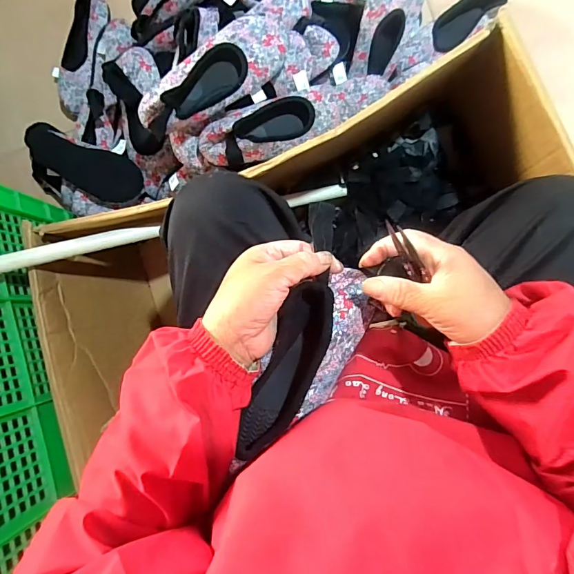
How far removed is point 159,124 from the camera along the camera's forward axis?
617 millimetres

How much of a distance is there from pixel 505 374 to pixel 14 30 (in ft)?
4.24

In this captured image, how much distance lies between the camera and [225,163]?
639 mm

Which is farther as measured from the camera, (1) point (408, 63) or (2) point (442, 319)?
(1) point (408, 63)

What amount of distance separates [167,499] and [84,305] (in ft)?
1.50

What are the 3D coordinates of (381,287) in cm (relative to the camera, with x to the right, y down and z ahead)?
(7.5, 0.0, 32.1)

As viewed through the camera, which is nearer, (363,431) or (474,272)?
(363,431)

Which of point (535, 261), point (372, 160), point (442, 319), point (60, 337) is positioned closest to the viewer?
point (442, 319)

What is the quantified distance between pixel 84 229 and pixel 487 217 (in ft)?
1.86

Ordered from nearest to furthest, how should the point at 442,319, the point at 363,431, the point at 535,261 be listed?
the point at 363,431, the point at 442,319, the point at 535,261

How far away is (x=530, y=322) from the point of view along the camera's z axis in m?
0.29

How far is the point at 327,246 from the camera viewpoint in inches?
13.74

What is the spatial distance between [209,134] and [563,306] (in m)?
0.53

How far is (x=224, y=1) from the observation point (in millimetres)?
745

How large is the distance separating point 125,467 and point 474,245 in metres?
0.43

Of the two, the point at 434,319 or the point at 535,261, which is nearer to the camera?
the point at 434,319

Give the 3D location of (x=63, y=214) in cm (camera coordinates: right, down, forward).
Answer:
(-44.0, -14.2, 79.4)

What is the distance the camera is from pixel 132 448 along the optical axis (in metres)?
0.31

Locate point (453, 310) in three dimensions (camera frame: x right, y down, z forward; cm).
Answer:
(12.4, 1.8, 30.2)

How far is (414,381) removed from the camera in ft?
1.37

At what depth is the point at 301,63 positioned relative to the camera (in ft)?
2.18

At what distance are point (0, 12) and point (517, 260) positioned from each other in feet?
4.20

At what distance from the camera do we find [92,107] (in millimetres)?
797
